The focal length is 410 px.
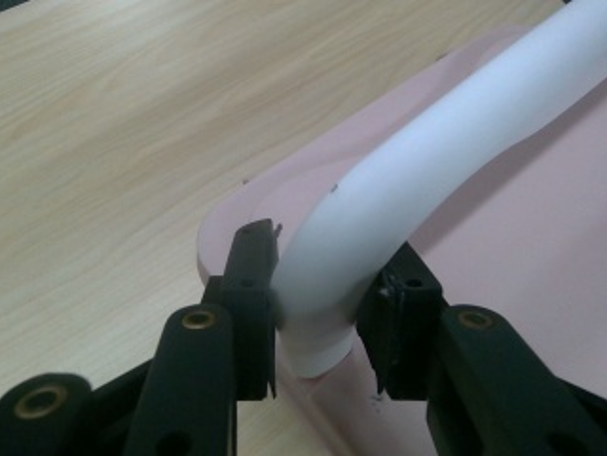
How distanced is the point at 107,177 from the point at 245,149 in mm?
112

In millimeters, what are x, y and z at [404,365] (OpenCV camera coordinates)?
(19, 26, 80)

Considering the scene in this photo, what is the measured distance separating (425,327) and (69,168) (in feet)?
1.028

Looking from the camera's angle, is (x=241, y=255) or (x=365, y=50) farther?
(x=365, y=50)

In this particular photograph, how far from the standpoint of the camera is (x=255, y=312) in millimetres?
76

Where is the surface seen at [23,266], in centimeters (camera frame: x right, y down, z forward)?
(-20.0, 2.8, 28.0)

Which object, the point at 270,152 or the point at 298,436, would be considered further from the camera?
the point at 270,152

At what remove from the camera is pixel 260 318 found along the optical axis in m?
0.076

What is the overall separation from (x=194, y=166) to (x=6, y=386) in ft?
0.661

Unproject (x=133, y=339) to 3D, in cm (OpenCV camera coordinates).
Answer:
(-12.0, 7.8, 28.1)

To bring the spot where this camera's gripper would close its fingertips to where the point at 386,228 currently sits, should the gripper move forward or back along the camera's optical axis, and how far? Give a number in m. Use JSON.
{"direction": "back", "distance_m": 0.033}

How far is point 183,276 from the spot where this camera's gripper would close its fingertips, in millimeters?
210

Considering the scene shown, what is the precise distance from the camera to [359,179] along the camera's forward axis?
3.18 inches

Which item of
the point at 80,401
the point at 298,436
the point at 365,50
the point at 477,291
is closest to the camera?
the point at 80,401

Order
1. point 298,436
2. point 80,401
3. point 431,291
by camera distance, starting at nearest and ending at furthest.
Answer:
point 80,401 < point 431,291 < point 298,436

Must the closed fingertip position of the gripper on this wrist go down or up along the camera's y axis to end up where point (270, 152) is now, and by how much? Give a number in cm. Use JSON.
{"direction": "up", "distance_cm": 7.0}

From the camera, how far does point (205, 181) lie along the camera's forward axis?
326mm

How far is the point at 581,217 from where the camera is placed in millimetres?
157

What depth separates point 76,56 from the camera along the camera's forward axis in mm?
335

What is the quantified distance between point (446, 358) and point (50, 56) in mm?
390

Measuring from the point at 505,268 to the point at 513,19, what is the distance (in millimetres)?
410

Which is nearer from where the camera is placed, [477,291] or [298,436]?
[477,291]

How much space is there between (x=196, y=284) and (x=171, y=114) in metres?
0.143

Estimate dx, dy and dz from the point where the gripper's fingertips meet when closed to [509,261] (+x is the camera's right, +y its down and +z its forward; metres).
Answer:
(0.067, 0.004, 0.030)

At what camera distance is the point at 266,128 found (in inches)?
13.78

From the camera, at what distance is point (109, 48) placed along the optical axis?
0.343 meters

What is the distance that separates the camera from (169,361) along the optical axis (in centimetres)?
6.0
